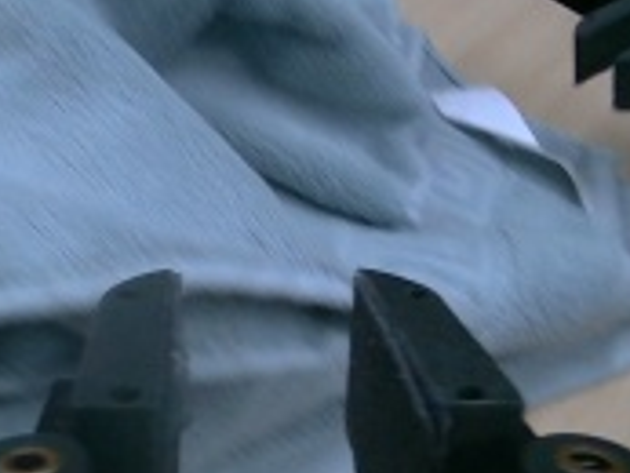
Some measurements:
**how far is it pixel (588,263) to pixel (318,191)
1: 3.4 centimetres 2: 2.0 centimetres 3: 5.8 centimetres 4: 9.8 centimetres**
4

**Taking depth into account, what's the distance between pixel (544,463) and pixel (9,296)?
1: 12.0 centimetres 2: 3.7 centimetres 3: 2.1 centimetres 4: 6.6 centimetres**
1

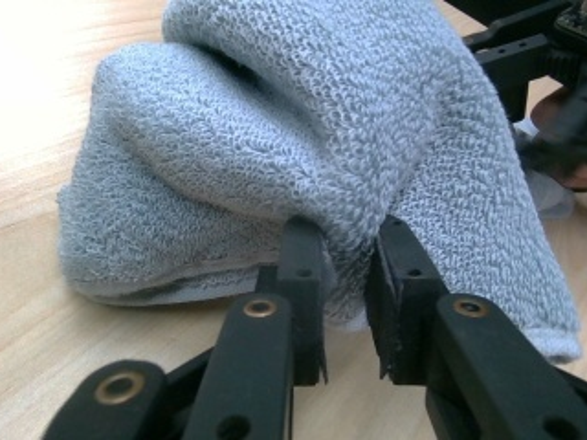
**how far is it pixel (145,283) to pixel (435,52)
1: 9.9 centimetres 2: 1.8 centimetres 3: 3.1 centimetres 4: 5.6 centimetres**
1

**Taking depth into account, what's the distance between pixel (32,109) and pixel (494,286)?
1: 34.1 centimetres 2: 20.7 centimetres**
2

